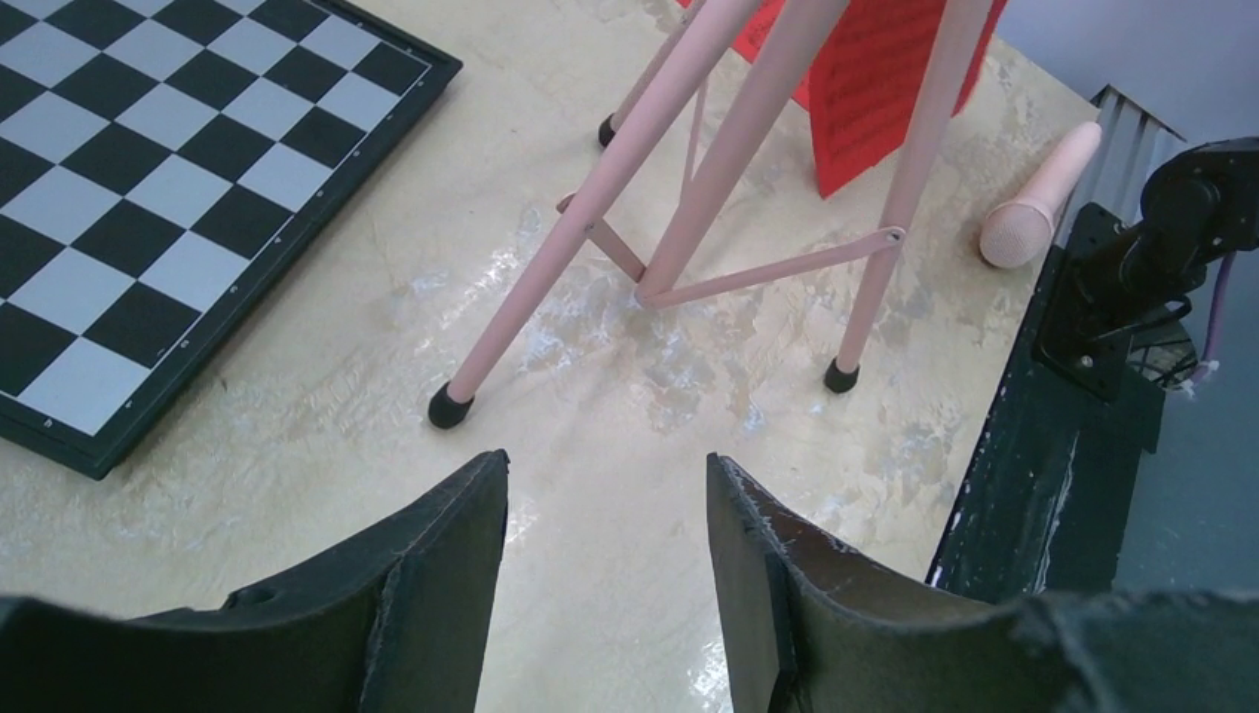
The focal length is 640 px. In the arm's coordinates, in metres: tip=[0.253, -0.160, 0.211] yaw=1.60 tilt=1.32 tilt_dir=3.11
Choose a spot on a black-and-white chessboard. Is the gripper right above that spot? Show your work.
Black-and-white chessboard: at (207, 115)
Going straight down, the gripper lands at: (525, 584)
Offset right in the picture ≈ -0.202 m
Offset up in the picture ≈ 0.241 m
Picture right, in the arm's axes = (cos(yaw), sin(yaw)) = (cos(1.60), sin(1.60)) = (-0.029, 1.000)
Picture up, in the arm's axes = (-sin(yaw), cos(yaw)) = (-1.000, -0.029)
Move = offset right × picture right + offset up × picture up = -0.202 × (-0.029, 1.000) + 0.241 × (-1.000, -0.029) = (-0.235, -0.209) m
New position = tip + move = (0.253, -0.160) + (-0.235, -0.209) = (0.018, -0.369) m
Distance to move = √((-0.235)² + (-0.209)²) = 0.314 m
Lined up (within 0.02 m)? 0.314 ≥ 0.02, so no
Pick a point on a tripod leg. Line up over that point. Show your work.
Tripod leg: at (697, 52)
Going straight down, the gripper lands at: (525, 584)
Offset right in the picture ≈ 0.021 m
Offset up in the picture ≈ 0.123 m
Picture right, in the arm's axes = (cos(yaw), sin(yaw)) = (cos(1.60), sin(1.60)) = (-0.029, 1.000)
Picture up, in the arm's axes = (-sin(yaw), cos(yaw)) = (-1.000, -0.029)
Move = offset right × picture right + offset up × picture up = 0.021 × (-0.029, 1.000) + 0.123 × (-1.000, -0.029) = (-0.124, 0.017) m
New position = tip + move = (0.253, -0.160) + (-0.124, 0.017) = (0.129, -0.143) m
Distance to move = √((-0.124)² + 0.017²) = 0.125 m
Lined up to begin with (within 0.02 m)? 0.125 ≥ 0.02, so no
